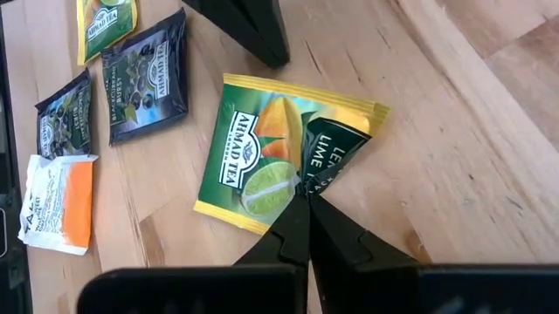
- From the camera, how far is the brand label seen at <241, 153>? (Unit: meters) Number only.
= 0.135
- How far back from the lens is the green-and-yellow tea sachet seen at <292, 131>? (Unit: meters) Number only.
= 0.124
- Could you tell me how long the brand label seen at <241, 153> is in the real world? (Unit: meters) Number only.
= 0.035
